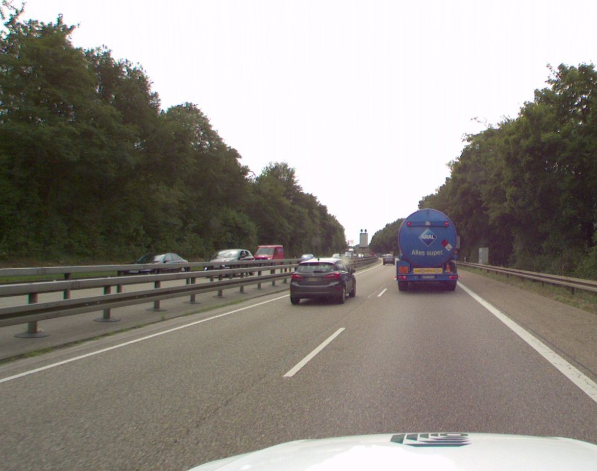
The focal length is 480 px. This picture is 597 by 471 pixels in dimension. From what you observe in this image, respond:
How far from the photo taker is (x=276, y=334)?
962cm

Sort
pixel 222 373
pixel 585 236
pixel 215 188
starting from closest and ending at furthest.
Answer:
pixel 222 373, pixel 585 236, pixel 215 188

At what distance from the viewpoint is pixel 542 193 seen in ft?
77.1

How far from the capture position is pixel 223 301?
54.7ft

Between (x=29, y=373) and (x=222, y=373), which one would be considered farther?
(x=29, y=373)

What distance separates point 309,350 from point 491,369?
3.04 metres

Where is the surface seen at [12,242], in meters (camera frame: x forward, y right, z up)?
(34.30, -16.40, -0.51)

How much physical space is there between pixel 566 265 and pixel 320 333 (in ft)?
61.3

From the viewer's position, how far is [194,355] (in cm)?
802

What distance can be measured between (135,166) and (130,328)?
104 ft

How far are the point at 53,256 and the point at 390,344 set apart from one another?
33005mm

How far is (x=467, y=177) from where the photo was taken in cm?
4429

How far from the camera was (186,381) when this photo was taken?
6340 millimetres

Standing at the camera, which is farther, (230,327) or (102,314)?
(102,314)

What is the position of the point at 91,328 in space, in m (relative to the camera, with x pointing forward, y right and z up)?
(11.05, -3.96, -1.90)

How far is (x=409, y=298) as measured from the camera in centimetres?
1625

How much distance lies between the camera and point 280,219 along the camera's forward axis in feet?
264

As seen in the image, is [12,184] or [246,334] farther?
[12,184]

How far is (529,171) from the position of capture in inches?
917

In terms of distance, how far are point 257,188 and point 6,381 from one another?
2937 inches

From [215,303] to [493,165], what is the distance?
1115 inches

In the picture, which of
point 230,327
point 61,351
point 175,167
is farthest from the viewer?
point 175,167

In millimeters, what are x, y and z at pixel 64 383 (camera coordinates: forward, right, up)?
(6651, -2679, -1795)
